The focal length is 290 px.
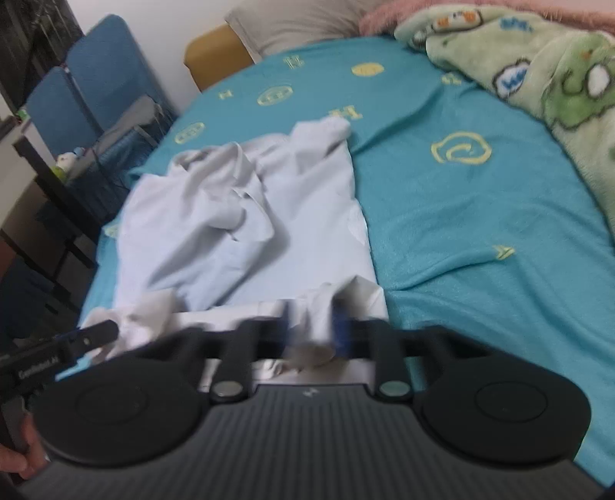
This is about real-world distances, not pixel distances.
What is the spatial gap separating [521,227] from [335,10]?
2.728 ft

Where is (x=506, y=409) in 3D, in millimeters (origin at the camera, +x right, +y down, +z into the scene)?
(42, 36, 42)

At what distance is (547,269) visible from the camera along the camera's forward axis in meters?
0.176

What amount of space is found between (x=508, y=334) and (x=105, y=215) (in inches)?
49.56

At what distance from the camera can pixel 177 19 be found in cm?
79.2

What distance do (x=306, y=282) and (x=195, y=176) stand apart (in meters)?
0.175

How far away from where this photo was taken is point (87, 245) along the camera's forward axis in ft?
4.030

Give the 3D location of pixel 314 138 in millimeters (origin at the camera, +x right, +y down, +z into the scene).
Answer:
(3, -119, 326)

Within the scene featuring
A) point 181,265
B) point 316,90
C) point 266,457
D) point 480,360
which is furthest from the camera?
point 316,90

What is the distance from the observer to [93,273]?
1.121m

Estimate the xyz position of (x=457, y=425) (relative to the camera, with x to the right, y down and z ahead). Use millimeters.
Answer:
(29, 37, 42)

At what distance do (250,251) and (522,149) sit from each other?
32.6cm

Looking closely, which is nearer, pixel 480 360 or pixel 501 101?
pixel 480 360

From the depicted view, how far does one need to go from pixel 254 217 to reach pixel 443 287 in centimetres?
17.6

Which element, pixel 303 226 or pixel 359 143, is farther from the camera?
pixel 359 143

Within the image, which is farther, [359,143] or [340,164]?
[359,143]

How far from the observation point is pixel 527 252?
7.50 inches

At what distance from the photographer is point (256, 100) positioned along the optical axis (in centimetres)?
55.3

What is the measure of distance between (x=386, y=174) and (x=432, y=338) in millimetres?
243

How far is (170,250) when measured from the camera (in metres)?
0.237

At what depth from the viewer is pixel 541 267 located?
7.02 inches

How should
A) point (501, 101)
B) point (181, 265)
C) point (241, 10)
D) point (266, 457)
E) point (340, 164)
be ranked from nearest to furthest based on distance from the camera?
point (266, 457) < point (181, 265) < point (340, 164) < point (501, 101) < point (241, 10)

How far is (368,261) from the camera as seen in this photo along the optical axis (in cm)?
20.8
